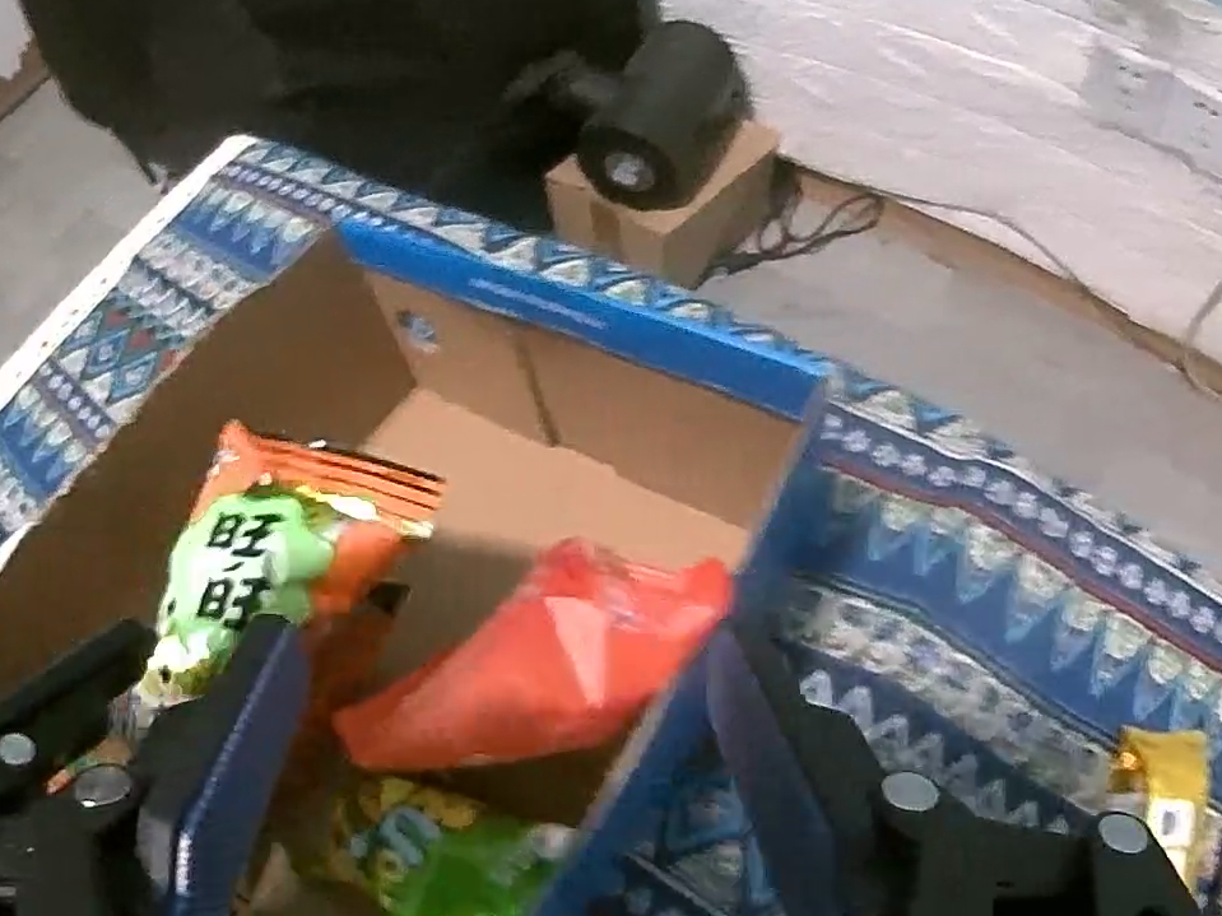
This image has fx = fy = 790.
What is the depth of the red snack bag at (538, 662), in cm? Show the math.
Physical span ≈ 4.1 cm
Edges: (497, 609), (600, 743)
Span in the image = √((600 − 497)² + (743 − 609)²) = 169 px
Depth = focal length × physical span / span in the image = 790 × 4.1 / 169 = 19.2 cm
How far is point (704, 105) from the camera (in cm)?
76.9
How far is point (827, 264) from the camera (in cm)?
84.0
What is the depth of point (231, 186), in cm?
52.1
